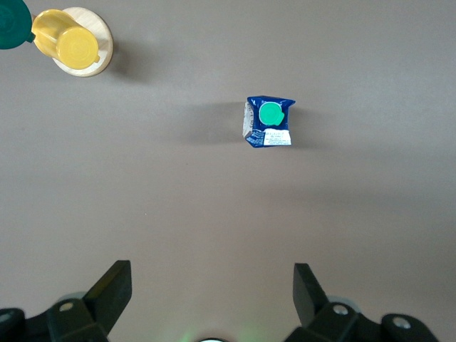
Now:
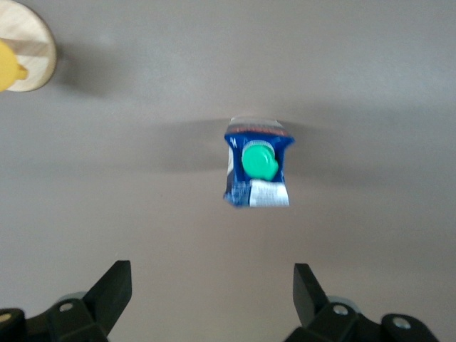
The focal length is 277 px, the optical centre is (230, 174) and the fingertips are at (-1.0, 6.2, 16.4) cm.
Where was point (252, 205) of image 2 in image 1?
[265, 144]
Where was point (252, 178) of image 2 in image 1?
[266, 127]
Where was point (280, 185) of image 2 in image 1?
[285, 130]
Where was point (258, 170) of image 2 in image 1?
[270, 120]
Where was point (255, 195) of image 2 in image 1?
[268, 138]
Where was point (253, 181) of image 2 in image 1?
[266, 129]
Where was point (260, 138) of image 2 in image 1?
[272, 101]
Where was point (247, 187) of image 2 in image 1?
[262, 133]
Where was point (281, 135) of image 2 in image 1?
[286, 99]
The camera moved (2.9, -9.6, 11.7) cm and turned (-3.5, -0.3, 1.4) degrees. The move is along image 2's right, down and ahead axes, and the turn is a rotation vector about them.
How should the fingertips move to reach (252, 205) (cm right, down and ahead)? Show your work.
Match in image 1: (265, 144)
Lens distortion: small
Corrected for the turn = (265, 144) rotated by (3.5, 0.3, -1.4) degrees = (266, 126)
Shift in y = 126 - 205 = -79 px
Pixels from centre = 126 - 174 = -48 px
Depth = (focal length * move down - pixels from centre * move ahead) / shift = (277 * (-9.6) - (-48) * 11.7) / (-79) = (-2659.2 - (-561.6)) / (-79) = -2097.6 / (-79) = 26.6 cm
Right of the camera = (x - centre x) * depth / focal length = (252 - 230) * 26.6 / 277 = 2.1 cm
Down from the camera = (y - centre y) * depth / focal length = (205 - 174) * 26.6 / 277 = 3.0 cm
From the fingertips = (right, down, depth) - fingertips = (2.1, 3.0, 26.6) - (-1.0, 6.2, 16.4) = (3.1, -3.2, 10.2) cm
Would the fingertips close on that exact spot? no
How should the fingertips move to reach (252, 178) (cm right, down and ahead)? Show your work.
Match in image 1: (266, 127)
Lens distortion: small
Corrected for the turn = (266, 127) rotated by (3.5, 0.3, -1.4) degrees = (267, 108)
Shift in y = 108 - 178 = -70 px
Pixels from centre = 108 - 174 = -66 px
Depth = (focal length * move down - pixels from centre * move ahead) / shift = (277 * (-9.6) - (-66) * 11.7) / (-70) = (-2659.2 - (-772.2)) / (-70) = -1887 / (-70) = 27.0 cm
Right of the camera = (x - centre x) * depth / focal length = (252 - 230) * 27.0 / 277 = 2.1 cm
Down from the camera = (y - centre y) * depth / focal length = (178 - 174) * 27.0 / 277 = 0.4 cm
From the fingertips = (right, down, depth) - fingertips = (2.1, 0.4, 27.0) - (-1.0, 6.2, 16.4) = (3.1, -5.8, 10.6) cm
Would the fingertips close on that exact spot? no
